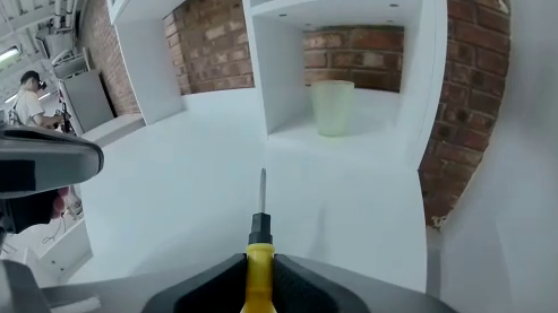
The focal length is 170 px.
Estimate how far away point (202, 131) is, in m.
0.490
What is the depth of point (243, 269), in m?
0.103
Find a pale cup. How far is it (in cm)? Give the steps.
Pixel: (332, 106)
Endpoints: (312, 108), (350, 108)
Size in the image = 350 - 312 = 38 px
Actual size ≈ 6.8 cm
Depth = focal length * actual size / size in the image = 170 * 6.8 / 38 = 30.4 cm
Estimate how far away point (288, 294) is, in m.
0.086
